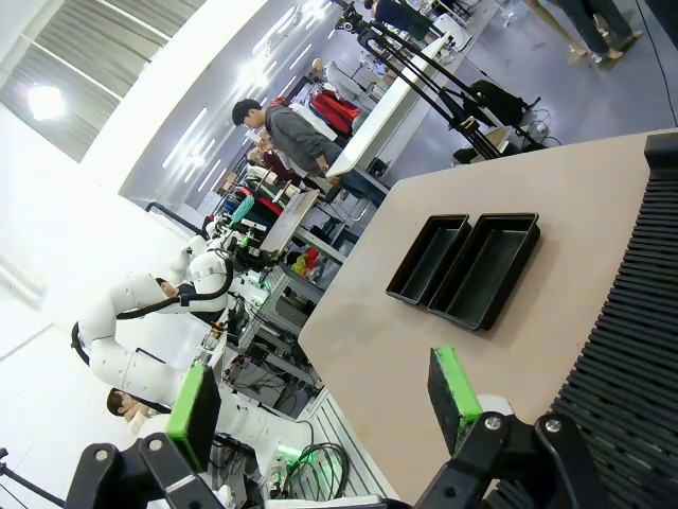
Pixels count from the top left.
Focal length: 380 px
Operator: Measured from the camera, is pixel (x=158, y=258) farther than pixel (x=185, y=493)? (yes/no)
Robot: yes
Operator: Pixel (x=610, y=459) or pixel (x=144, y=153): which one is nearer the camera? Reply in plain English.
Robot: Pixel (x=610, y=459).
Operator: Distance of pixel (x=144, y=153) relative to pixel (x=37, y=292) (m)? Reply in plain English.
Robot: About 2.13 m apart.
